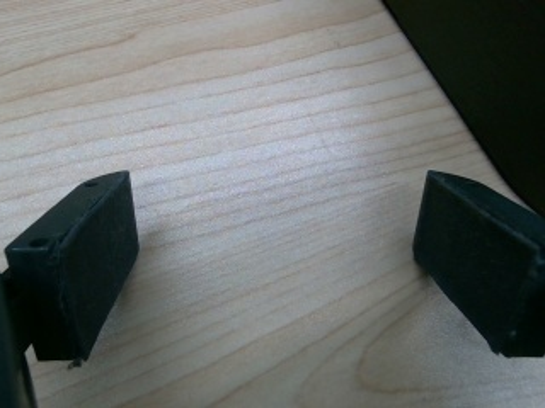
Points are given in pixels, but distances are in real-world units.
Measure the straight-line distance from the spot at pixel (223, 327) to the spot at pixel (407, 238).
Answer: Looks like 2.2 in.
Which of the spot at pixel (223, 327) and the spot at pixel (395, 113) is at the greater distance from the camera?
Answer: The spot at pixel (395, 113) lies farther out.
If I'm looking through this camera, how far away is the spot at pixel (407, 238)?
Answer: Approximately 4.2 in.
